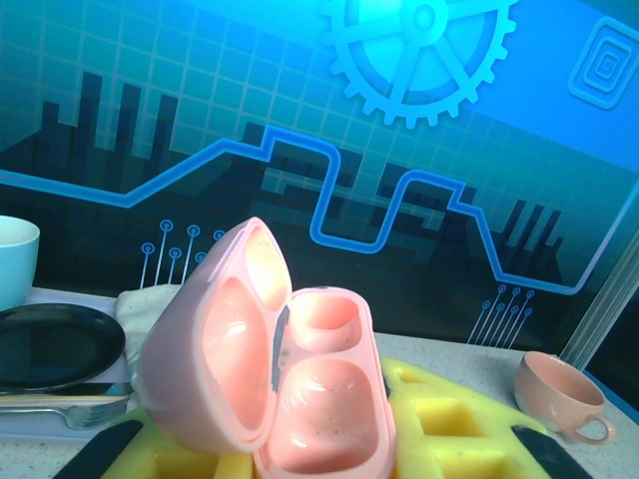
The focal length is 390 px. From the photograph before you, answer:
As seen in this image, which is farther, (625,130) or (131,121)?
(625,130)

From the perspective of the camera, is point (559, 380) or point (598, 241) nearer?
point (559, 380)

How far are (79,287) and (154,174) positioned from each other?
0.651ft

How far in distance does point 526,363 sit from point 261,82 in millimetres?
563

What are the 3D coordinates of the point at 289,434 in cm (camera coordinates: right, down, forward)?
(-0.5, 3.2, 6.4)

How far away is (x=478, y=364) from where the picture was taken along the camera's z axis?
0.705 m

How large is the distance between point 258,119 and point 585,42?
520 millimetres

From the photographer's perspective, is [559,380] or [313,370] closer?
[313,370]

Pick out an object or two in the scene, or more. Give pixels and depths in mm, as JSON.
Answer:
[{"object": "fork", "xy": [60, 409], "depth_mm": 359}, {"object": "blue backdrop", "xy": [301, 120], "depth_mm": 535}, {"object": "case", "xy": [301, 379], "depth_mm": 72}]

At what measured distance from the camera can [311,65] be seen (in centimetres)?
51.1

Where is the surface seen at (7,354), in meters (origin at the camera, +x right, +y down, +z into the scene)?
(-0.321, 0.119, 0.396)

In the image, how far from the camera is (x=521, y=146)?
2.088 ft

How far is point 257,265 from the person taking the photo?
0.091 m

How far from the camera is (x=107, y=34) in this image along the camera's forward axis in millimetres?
445

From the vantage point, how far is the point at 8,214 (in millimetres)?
489

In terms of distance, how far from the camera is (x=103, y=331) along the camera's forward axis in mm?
463

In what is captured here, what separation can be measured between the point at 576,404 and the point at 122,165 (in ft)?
2.273

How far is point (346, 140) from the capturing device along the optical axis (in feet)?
1.842
